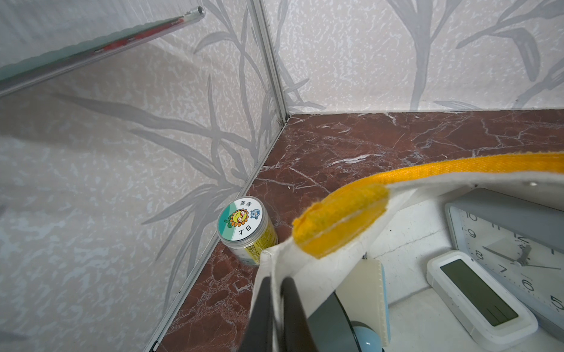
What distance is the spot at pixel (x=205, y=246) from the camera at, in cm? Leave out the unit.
46.2
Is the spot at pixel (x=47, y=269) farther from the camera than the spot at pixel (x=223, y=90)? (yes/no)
No
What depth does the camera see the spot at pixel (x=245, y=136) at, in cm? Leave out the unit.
56.0
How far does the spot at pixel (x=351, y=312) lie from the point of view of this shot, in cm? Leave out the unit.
20.9
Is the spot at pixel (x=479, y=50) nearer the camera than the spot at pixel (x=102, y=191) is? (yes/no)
No
